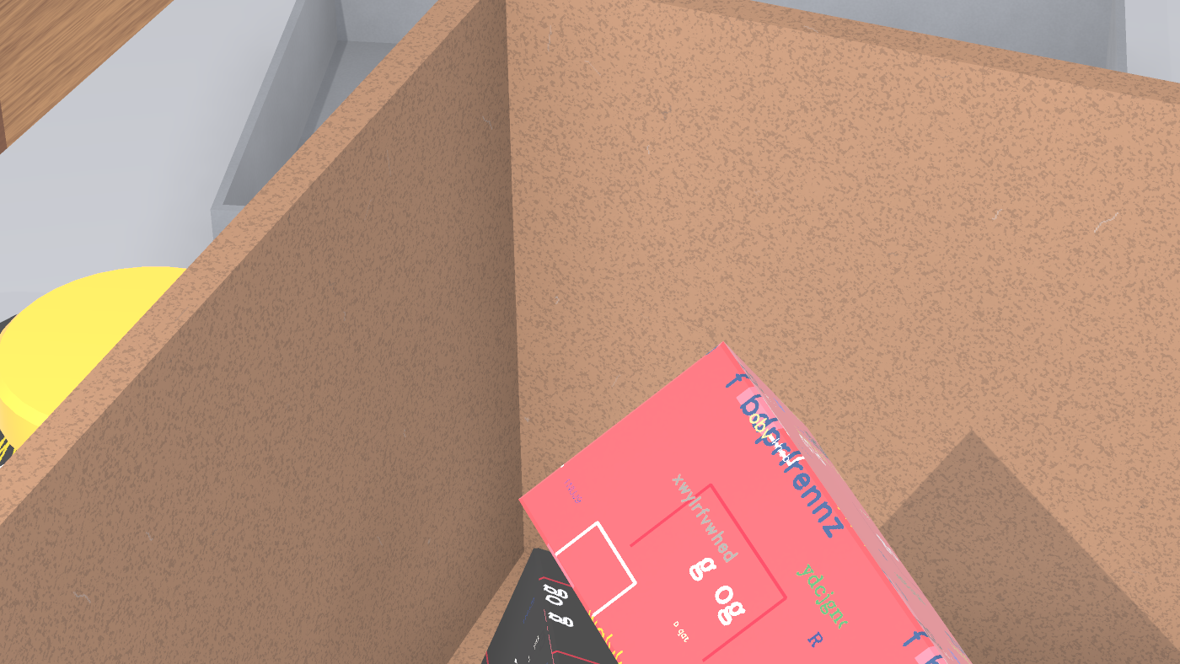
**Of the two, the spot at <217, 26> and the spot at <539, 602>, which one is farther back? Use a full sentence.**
Measured from the camera, the farther of the spot at <217, 26> and the spot at <539, 602> is the spot at <217, 26>.

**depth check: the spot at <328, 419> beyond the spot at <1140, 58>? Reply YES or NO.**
NO

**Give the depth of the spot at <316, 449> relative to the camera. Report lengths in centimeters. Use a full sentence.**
The estimated depth of the spot at <316, 449> from the camera is 64.6 cm.

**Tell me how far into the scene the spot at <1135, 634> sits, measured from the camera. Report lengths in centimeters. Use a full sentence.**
Seen from the camera, the spot at <1135, 634> lies at a depth of 71.7 cm.

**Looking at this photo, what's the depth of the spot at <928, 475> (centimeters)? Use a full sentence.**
The estimated depth of the spot at <928, 475> from the camera is 71.6 cm.

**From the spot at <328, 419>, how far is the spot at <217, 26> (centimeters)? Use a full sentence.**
Going straight from the spot at <328, 419> to the spot at <217, 26> covers 38.6 cm.

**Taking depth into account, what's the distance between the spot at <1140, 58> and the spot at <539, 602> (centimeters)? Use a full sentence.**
A straight line from the spot at <1140, 58> to the spot at <539, 602> would be 40.1 cm long.

